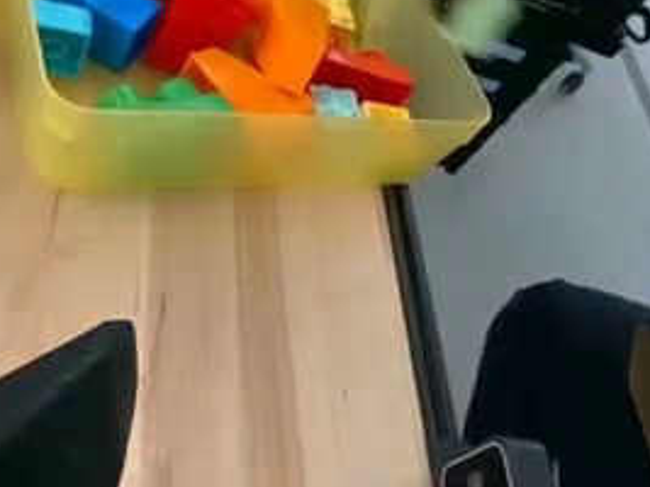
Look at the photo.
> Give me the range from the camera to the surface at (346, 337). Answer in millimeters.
Close to 403 mm.
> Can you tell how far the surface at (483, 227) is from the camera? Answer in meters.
Close to 1.883 m.
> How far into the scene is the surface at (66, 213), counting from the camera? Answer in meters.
I'd say 0.367 m.
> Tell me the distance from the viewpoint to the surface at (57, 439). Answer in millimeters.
82 mm or so.
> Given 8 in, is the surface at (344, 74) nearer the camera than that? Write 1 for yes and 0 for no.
0
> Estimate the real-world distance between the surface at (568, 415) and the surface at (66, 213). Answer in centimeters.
Just about 66.6 cm.
